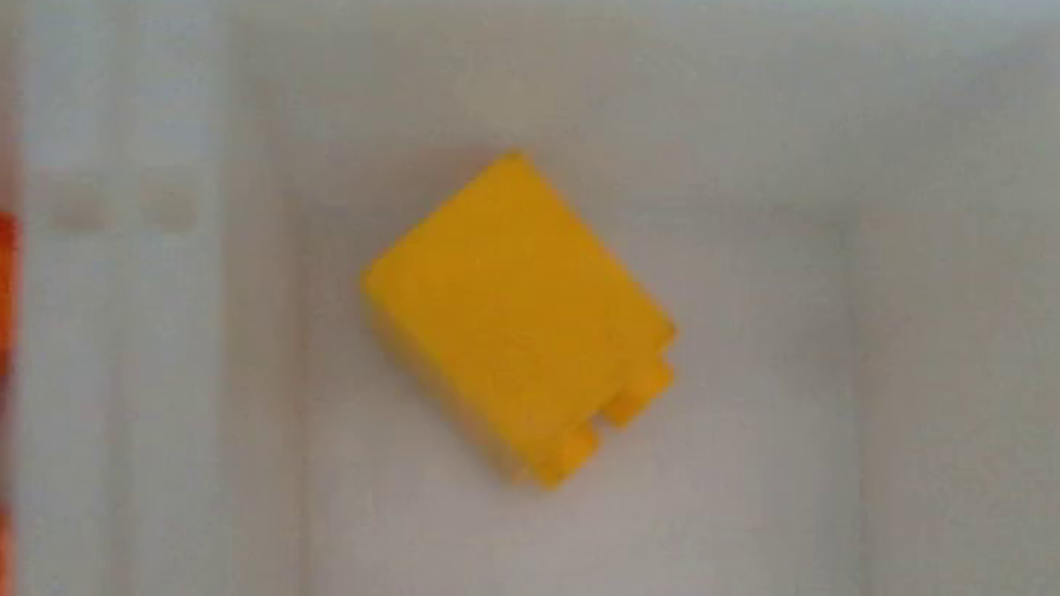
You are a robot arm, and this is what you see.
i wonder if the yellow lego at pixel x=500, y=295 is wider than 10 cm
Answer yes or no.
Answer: no
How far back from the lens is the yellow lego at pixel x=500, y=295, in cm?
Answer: about 17 cm
